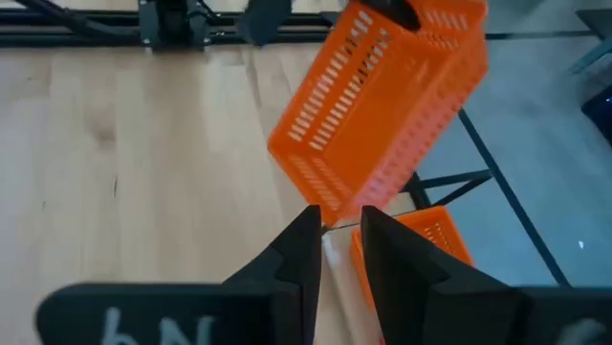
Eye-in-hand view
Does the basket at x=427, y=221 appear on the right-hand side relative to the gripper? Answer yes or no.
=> Yes
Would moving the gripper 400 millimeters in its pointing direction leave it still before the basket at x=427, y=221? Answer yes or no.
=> No
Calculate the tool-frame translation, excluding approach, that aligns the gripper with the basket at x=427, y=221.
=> 170 millimeters right; 173 millimeters down
